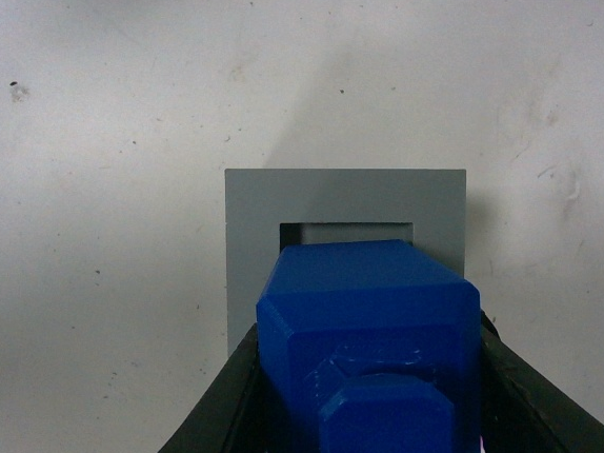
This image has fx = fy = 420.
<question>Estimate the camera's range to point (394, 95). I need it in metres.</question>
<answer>about 0.228m</answer>
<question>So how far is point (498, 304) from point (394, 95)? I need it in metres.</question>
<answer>about 0.133m</answer>
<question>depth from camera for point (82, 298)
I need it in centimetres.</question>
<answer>about 23.1cm</answer>
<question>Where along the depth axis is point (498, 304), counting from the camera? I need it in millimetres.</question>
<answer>about 236mm</answer>
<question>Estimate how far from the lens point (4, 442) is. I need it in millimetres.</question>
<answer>about 234mm</answer>
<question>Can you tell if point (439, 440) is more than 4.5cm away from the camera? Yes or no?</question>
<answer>yes</answer>
